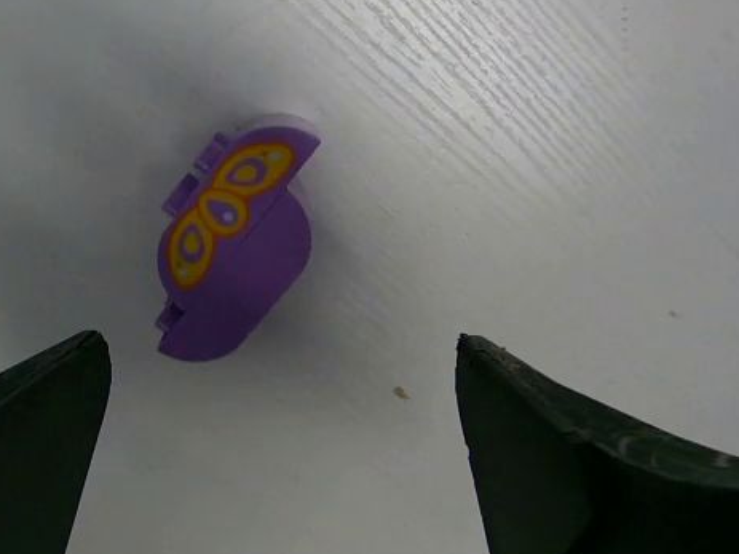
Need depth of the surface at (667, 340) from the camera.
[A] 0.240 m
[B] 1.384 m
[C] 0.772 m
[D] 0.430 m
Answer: A
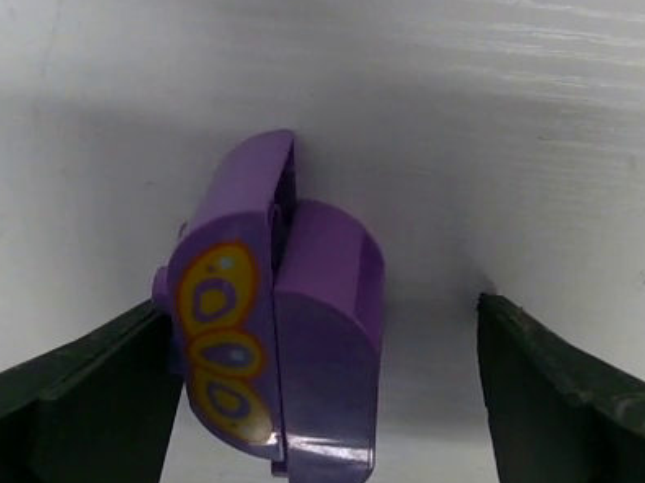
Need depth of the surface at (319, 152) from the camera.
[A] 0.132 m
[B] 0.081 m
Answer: A
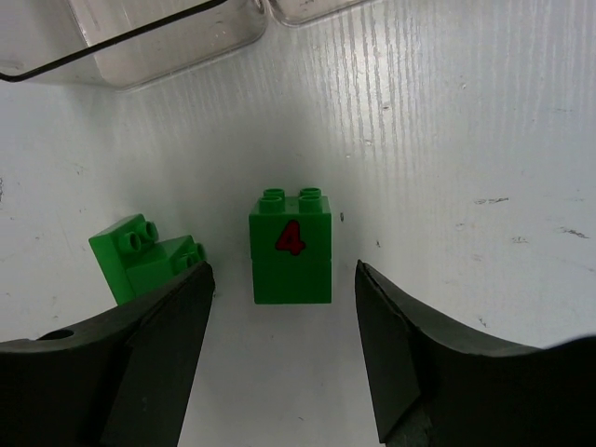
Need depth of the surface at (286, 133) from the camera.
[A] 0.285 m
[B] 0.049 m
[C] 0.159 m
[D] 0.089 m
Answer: C
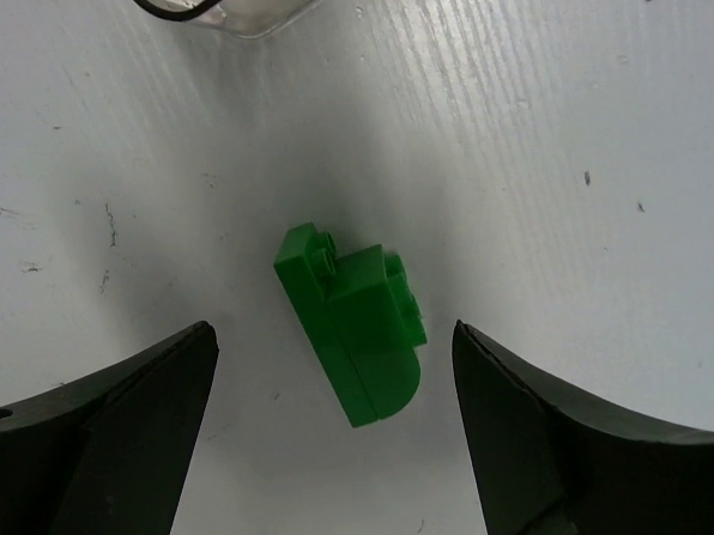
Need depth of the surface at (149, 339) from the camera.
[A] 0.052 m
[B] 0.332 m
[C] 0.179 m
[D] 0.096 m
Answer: C
